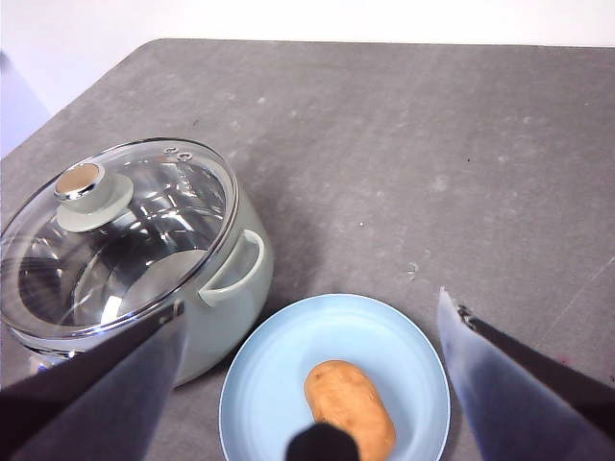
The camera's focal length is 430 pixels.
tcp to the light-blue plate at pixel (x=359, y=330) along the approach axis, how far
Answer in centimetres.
~24.5 cm.
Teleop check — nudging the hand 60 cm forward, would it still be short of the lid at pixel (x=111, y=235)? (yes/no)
No.
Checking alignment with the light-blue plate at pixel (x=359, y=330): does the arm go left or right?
Right.
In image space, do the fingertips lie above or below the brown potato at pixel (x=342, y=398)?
Above.
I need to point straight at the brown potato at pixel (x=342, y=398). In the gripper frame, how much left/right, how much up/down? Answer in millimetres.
Right 22 mm, then down 171 mm.
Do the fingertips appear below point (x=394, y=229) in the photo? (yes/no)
Yes.
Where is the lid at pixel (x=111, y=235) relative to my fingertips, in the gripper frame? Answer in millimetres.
Left 231 mm, then down 114 mm, then forward 345 mm.
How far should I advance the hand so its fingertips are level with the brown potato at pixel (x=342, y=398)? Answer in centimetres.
~15.0 cm.
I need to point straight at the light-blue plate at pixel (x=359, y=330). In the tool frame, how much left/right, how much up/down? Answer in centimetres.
Right 4.5 cm, then down 17.5 cm.
